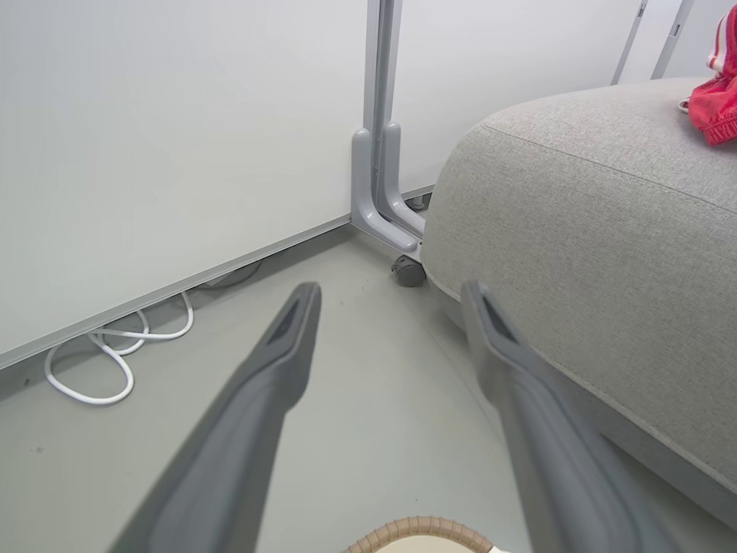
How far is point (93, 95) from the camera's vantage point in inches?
15.44

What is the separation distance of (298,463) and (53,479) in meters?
0.266

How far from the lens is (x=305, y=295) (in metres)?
0.096

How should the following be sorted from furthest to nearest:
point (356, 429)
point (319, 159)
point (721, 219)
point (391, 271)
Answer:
point (391, 271) → point (319, 159) → point (356, 429) → point (721, 219)

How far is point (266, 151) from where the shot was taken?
557 mm

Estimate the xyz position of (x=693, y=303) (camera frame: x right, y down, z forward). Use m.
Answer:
(0.265, 0.023, 0.278)

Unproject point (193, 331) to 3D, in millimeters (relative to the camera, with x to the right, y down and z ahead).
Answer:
(-268, 84, 600)

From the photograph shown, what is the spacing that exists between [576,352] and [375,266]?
1.402 feet

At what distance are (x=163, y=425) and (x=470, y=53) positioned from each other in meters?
0.821

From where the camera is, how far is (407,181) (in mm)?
818

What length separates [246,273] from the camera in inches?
27.93

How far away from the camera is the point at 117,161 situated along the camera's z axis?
43.9 cm

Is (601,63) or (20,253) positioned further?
(601,63)

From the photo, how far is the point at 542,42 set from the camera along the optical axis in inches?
33.32

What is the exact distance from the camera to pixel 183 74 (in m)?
0.436

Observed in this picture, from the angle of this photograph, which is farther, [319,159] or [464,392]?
[319,159]

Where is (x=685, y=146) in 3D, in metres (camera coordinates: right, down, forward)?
(0.292, -0.120, 0.309)

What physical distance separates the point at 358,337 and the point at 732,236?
1.547 ft

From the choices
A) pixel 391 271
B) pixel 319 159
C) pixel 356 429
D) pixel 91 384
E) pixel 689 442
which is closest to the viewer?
pixel 689 442

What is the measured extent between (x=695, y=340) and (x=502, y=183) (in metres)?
0.226

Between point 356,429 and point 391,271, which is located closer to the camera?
point 356,429

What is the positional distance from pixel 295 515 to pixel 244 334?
0.911 ft

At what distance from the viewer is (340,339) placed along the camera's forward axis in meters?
0.594
